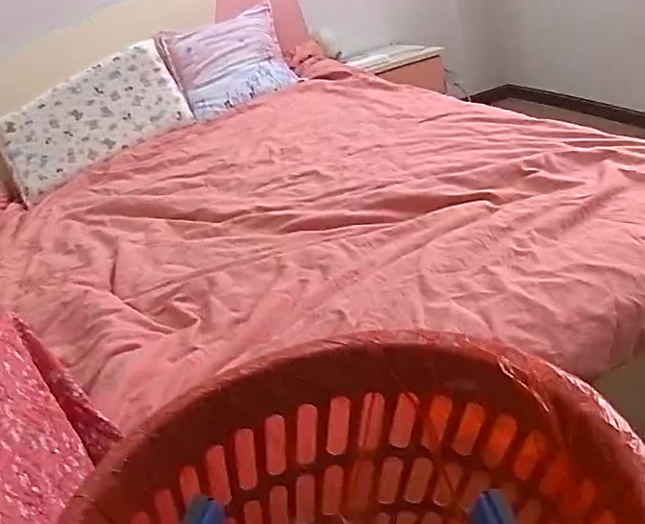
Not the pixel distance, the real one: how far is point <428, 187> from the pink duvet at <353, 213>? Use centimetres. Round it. roughly 14 centimetres
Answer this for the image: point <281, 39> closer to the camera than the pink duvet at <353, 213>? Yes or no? no
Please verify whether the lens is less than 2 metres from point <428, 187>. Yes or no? yes
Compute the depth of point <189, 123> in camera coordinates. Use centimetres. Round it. roughly 196 centimetres
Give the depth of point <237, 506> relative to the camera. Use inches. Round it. roughly 12 inches
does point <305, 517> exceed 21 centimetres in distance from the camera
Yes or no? yes
